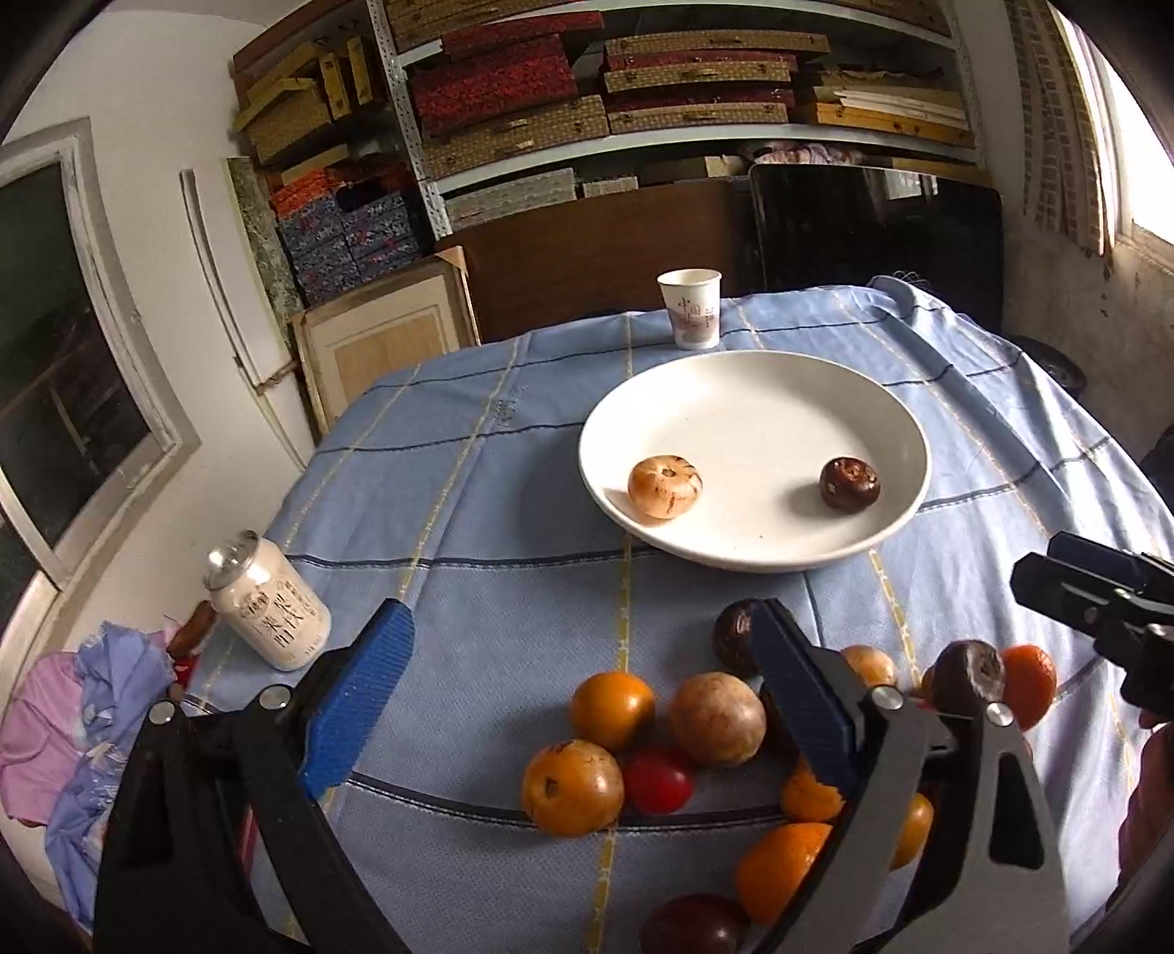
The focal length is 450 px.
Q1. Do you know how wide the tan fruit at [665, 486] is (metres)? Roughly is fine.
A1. 0.05 metres

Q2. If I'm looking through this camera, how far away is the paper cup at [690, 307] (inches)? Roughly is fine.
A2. Close to 18 inches.

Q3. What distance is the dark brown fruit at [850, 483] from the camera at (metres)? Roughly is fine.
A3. The dark brown fruit at [850, 483] sits about 0.24 metres away.

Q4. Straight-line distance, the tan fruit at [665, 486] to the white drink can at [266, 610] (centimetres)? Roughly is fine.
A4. approx 26 centimetres

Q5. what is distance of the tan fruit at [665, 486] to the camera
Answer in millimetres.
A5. Around 264 millimetres.

